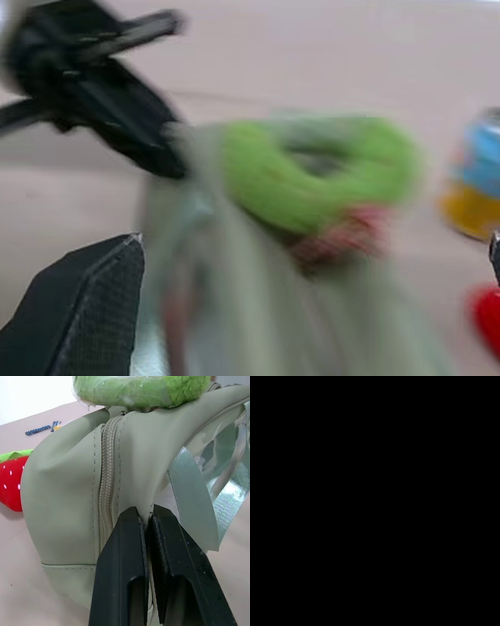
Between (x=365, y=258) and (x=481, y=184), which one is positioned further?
(x=481, y=184)

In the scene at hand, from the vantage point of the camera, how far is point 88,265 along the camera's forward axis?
0.082 meters

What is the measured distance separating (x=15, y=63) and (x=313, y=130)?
14.2 cm

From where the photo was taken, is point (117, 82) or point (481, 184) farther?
point (481, 184)

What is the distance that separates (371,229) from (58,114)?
0.525 ft

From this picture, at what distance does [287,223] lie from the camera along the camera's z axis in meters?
0.210

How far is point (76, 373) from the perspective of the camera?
0.227 feet

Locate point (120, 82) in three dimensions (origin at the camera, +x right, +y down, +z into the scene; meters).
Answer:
(-0.060, -0.049, 0.282)

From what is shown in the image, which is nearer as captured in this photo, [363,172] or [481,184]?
[363,172]

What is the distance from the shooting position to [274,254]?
211mm

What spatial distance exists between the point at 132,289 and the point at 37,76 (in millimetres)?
204

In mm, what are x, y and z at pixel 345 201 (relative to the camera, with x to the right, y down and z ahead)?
(33, 5, 208)

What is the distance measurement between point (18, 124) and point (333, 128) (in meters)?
0.148

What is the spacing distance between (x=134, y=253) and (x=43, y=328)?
3.0 centimetres

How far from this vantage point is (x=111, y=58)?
0.287m

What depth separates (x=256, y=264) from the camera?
0.204m

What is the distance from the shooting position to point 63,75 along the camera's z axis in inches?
10.60

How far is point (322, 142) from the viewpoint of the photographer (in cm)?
23.0

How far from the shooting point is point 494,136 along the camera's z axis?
1.329 ft

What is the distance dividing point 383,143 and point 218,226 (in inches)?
2.79

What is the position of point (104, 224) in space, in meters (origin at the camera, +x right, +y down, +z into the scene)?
(-0.095, 0.024, 0.393)
